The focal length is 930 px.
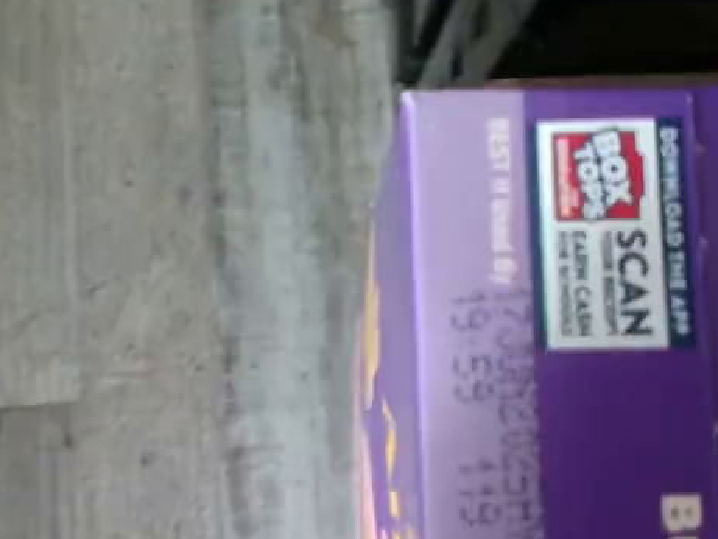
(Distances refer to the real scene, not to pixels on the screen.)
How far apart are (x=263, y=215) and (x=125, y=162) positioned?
0.211 feet

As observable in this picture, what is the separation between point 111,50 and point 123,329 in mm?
122

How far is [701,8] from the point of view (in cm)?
29.6

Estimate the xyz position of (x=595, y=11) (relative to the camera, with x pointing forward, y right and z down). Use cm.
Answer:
(29.4, 7.3, -7.9)

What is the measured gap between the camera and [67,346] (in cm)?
39.5

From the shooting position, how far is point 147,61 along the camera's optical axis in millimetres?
411

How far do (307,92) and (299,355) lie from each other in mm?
116

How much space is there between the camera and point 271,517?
39.5cm

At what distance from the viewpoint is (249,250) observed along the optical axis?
0.41m

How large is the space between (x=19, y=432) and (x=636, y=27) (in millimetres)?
284

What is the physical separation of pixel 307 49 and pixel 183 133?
6.7 cm

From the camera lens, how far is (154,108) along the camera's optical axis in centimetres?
40.9

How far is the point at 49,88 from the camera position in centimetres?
40.6

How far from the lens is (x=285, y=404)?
40.1 cm

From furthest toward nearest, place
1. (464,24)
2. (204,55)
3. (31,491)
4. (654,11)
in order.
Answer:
1. (204,55)
2. (31,491)
3. (654,11)
4. (464,24)

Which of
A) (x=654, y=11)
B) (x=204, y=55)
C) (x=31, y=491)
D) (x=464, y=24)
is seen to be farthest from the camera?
(x=204, y=55)

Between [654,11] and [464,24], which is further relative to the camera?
[654,11]

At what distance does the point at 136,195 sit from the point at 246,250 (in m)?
0.05

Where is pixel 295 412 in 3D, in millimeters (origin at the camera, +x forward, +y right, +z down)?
(401, -27, 61)

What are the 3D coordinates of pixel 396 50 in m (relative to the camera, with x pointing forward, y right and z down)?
(0.415, 0.016, -0.096)

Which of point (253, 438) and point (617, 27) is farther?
point (253, 438)

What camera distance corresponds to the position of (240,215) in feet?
1.34

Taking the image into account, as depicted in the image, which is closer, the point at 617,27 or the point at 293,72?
the point at 617,27
